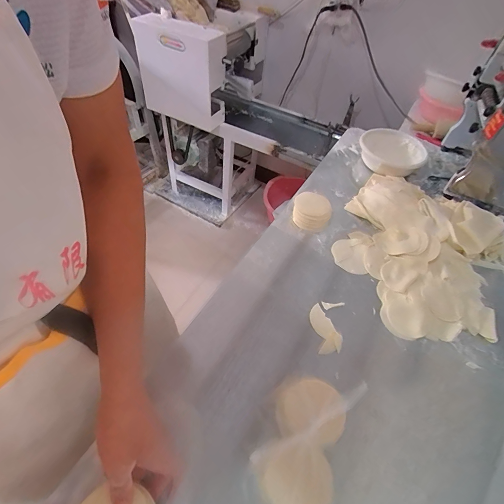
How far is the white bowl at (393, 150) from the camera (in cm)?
89.7
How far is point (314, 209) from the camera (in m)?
0.71
